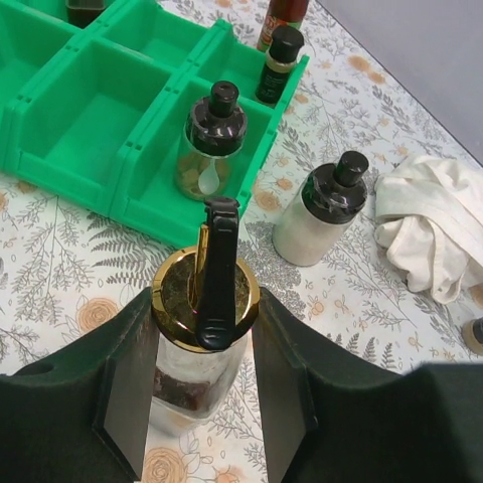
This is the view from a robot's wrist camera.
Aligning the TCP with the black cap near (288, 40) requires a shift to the right.
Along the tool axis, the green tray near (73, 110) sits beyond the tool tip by 344 millimeters.
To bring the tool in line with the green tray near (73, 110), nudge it left.
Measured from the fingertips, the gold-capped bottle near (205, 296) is 35 millimeters away.
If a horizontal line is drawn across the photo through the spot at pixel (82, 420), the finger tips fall above it.
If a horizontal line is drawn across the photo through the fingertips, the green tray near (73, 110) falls above it.
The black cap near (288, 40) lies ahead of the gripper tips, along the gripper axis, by 413 millimeters.
